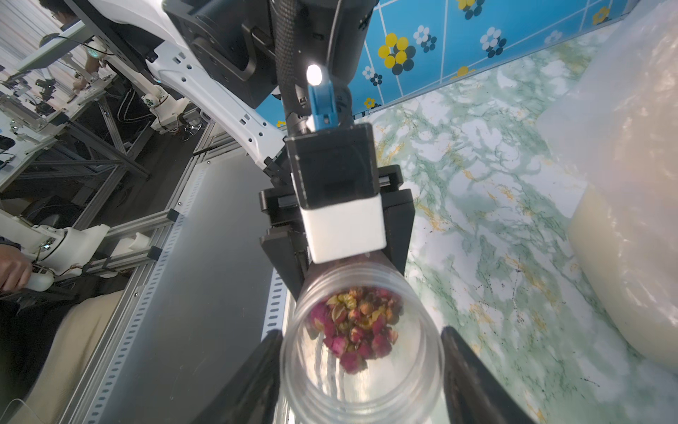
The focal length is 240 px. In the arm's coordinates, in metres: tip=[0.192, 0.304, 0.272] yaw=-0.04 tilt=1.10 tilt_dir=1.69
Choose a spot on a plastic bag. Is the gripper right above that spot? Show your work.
Plastic bag: pixel (608, 128)
Spot straight below the gripper: (369, 350)
Error right in the image ~ 0.160 m
Error up in the image ~ 0.115 m
Image right, in the arm's axes = (cos(yaw), sin(yaw)) = (cos(-0.04), sin(-0.04)) = (0.999, -0.040)
Image up, in the arm's axes = (-sin(yaw), cos(yaw)) = (0.040, 0.999)
Move = error right * image right + error up * image up = 0.160 * (0.999, -0.040) + 0.115 * (0.040, 0.999) = (0.164, 0.108) m
New position = tip + move = (0.192, 0.304) + (0.164, 0.108) = (0.356, 0.412) m
Length of the move = sqrt(0.164**2 + 0.108**2) = 0.196 m
Lined up (within 0.02 m)? 0.196 >= 0.02, so no
